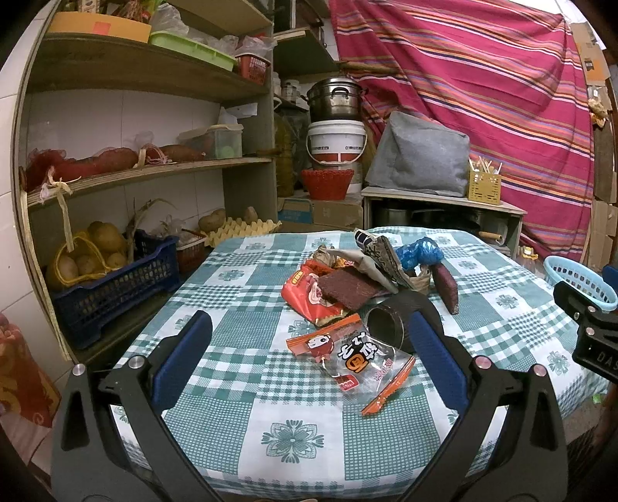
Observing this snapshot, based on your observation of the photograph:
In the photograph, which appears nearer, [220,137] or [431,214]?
[220,137]

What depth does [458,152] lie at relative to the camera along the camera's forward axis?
83.3 centimetres

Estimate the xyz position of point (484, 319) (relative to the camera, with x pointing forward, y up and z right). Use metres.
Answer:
(0.255, -0.104, 0.244)

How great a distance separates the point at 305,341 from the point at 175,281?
448 millimetres

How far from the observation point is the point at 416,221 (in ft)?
3.80

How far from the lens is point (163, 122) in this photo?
0.62 metres

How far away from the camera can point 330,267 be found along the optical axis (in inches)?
16.21

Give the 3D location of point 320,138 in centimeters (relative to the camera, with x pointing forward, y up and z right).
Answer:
(110.3, 53.1, 5.4)

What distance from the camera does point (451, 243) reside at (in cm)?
55.2

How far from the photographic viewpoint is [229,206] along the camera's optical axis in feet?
3.42

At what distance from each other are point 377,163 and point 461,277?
0.86 m

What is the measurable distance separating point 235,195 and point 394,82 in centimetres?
106.2

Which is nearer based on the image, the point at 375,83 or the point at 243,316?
the point at 243,316

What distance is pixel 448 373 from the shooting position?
0.218 ft

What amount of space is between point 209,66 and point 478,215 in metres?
1.27

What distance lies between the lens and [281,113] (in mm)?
1145

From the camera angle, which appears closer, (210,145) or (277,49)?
(210,145)

